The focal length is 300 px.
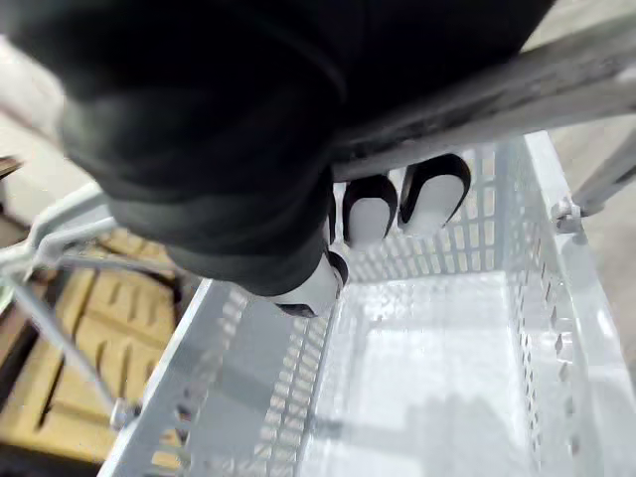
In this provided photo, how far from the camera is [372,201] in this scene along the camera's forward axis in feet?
0.304

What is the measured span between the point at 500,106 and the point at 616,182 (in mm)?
102

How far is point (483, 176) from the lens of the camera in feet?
0.843

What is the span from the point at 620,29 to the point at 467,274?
34.1 cm

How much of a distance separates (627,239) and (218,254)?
1.156ft

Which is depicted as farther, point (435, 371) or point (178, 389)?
point (435, 371)

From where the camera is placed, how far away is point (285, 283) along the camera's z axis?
82 mm

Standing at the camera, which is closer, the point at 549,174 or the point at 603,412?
the point at 603,412

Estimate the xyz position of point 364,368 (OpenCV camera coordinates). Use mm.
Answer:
(64, 140, 356)

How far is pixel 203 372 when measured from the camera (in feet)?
0.753

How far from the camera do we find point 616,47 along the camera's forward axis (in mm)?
49

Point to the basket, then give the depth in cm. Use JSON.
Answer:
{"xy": [446, 377], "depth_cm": 31.0}

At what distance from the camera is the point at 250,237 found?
63 mm

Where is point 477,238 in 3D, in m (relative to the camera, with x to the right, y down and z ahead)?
(0.175, -0.013, 0.313)

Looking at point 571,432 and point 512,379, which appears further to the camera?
point 512,379

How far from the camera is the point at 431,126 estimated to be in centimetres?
6.7

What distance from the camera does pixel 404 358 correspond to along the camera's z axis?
0.341m

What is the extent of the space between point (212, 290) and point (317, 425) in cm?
21.7
